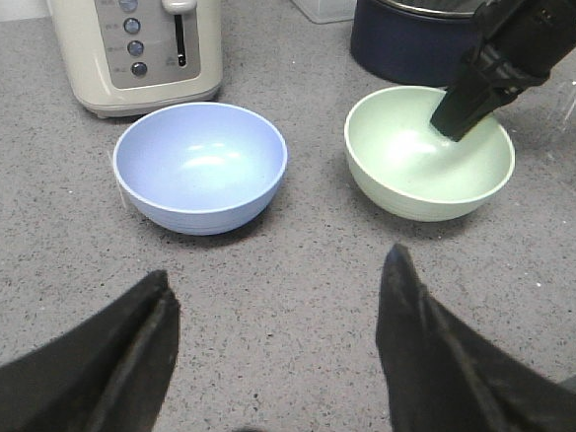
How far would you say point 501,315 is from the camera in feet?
1.18

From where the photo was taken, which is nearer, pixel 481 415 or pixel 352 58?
pixel 481 415

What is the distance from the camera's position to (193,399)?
0.998 feet

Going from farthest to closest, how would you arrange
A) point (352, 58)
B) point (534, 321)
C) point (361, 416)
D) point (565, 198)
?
point (352, 58) → point (565, 198) → point (534, 321) → point (361, 416)

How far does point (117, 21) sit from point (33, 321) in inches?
9.70

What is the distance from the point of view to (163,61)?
1.463ft

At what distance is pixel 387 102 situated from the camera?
1.423 ft

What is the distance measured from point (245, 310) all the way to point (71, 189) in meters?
0.19

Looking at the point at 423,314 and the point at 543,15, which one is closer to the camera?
the point at 423,314

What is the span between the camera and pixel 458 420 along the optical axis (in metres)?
0.08

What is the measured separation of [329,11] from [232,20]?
132mm

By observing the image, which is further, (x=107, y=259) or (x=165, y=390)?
(x=107, y=259)

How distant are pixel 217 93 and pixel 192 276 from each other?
0.805 feet

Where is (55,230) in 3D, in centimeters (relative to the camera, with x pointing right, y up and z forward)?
(-18.3, -1.1, 38.7)

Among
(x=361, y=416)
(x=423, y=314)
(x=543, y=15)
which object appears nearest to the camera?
(x=423, y=314)

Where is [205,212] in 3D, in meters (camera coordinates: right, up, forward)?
(-0.057, 0.002, 0.335)

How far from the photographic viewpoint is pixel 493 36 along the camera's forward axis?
35.9cm

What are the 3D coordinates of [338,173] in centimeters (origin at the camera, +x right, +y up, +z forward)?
(4.8, 4.0, 45.5)

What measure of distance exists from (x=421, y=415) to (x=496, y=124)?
14.96 inches

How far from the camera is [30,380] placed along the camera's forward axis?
0.07m

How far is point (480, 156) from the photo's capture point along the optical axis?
42.9 cm

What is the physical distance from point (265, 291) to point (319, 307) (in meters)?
0.04

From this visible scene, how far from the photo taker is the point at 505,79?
1.164 ft
